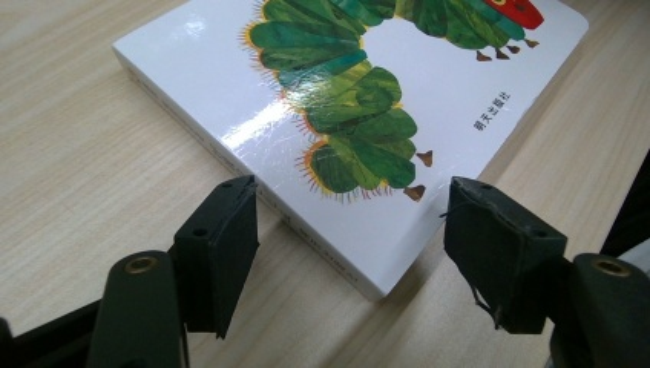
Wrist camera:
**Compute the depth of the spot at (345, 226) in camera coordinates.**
3.7 in.

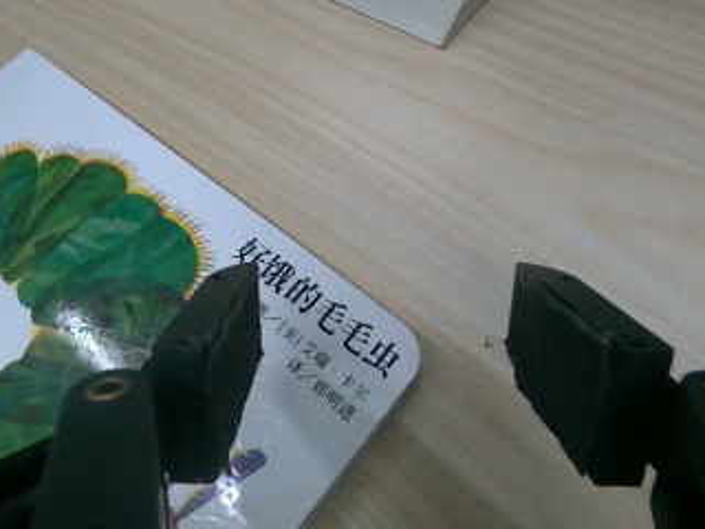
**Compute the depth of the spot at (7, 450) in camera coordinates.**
4.5 in.

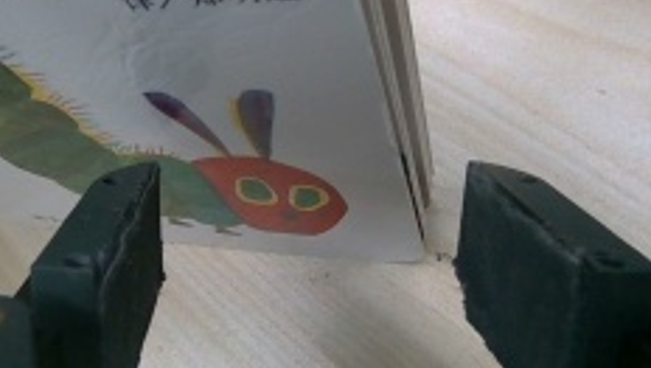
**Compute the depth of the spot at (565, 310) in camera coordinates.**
3.0 in.

